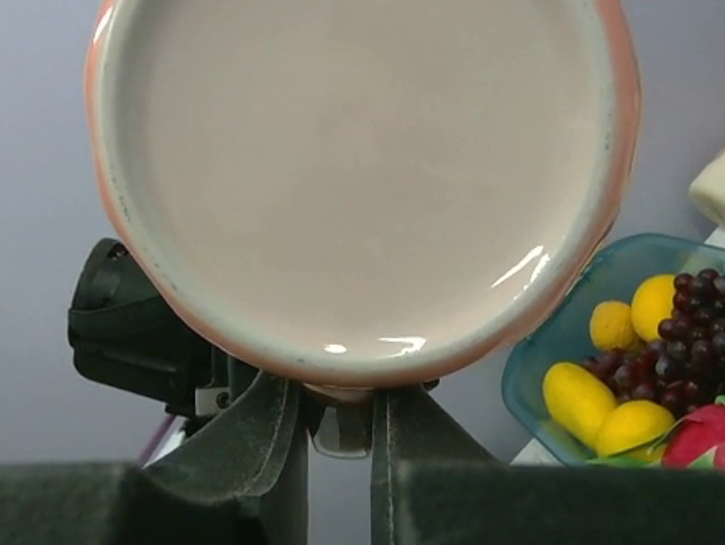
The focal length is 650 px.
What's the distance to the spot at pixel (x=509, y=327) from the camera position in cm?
That's 8.7 centimetres.
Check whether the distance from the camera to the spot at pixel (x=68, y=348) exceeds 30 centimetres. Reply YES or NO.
YES
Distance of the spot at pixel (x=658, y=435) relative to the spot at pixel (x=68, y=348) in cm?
Straight line: 56.0 centimetres.
